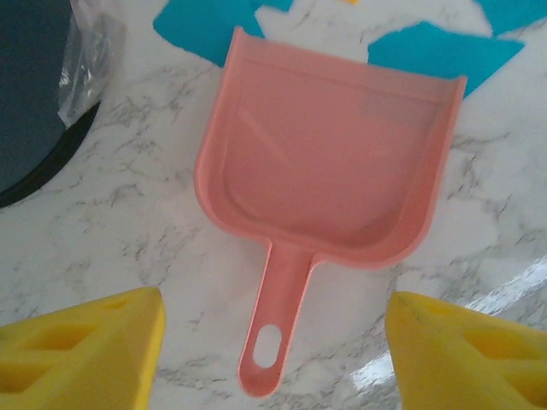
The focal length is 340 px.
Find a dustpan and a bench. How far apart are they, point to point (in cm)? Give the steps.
Dustpan: at (325, 163), depth ≈ 21.6 cm
Bench: at (513, 286), depth ≈ 20.2 cm
Gap in the image plane ≈ 13.6 cm
Depth gap = 21.6 - 20.2 = 1.4 cm
Total distance = √(gap in the image plane² + depth gap²) = √(13.6² + 1.4²) = 13.7 cm
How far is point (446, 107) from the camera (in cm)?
20.3
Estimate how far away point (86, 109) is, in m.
0.225
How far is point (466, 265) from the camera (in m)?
0.205
